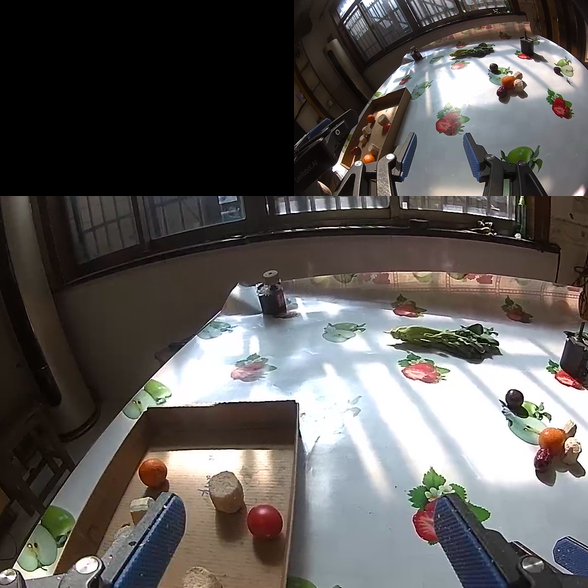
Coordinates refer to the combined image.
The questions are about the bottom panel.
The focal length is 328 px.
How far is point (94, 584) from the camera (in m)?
0.061
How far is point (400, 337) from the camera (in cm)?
52.3
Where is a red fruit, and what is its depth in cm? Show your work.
Pixel: (264, 520)
Edge pixels: (246, 524), (283, 520)
Apparent size = sqrt((283 - 246)^2 + (524 - 520)^2) = 37 px
Actual size: about 3.0 cm
Distance from the camera = focal length * actual size / apparent size = 328 * 3.0 / 37 = 26.6 cm
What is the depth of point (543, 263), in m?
1.069
